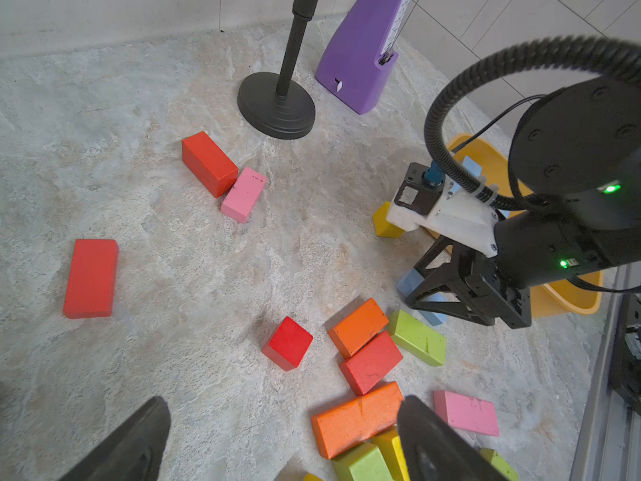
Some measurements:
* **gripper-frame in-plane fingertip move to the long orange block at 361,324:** Right by 7 cm, then down by 9 cm.
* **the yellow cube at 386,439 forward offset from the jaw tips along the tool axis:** 6 cm.
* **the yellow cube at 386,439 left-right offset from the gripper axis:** Right by 8 cm.
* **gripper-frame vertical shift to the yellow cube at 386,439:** Down by 13 cm.
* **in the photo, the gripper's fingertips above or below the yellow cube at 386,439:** Above.
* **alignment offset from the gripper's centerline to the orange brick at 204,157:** Left by 8 cm, then up by 4 cm.
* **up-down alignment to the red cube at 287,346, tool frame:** Down by 7 cm.
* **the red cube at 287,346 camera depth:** 22 cm.
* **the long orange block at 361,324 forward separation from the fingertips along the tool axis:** 14 cm.
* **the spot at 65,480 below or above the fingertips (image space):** Below.
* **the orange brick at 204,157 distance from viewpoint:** 27 cm.
